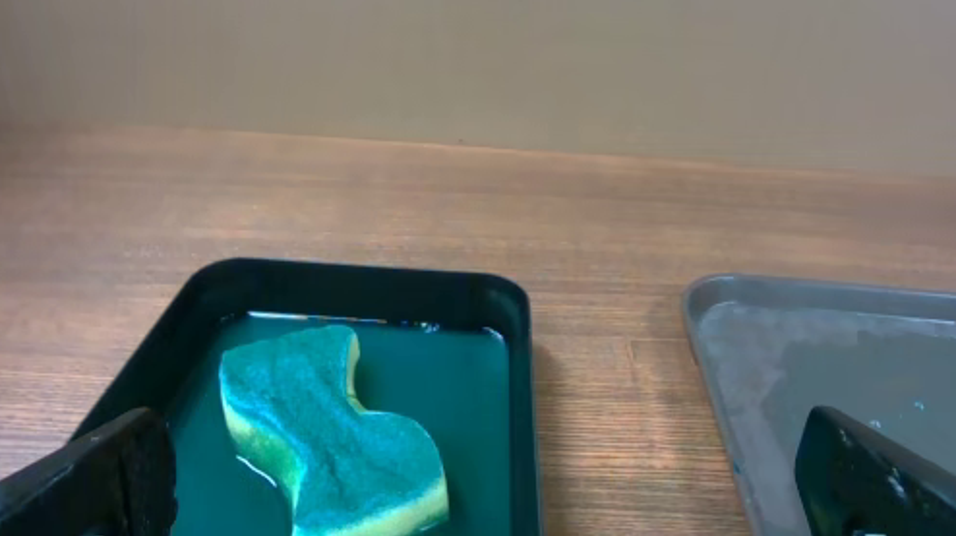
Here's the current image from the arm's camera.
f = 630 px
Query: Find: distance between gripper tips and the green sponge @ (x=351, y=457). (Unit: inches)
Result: roughly 7.2 inches
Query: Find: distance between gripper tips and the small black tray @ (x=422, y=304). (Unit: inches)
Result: roughly 10.4 inches
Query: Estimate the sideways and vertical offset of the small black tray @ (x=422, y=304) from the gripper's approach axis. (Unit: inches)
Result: left 1.5 inches / down 5.0 inches
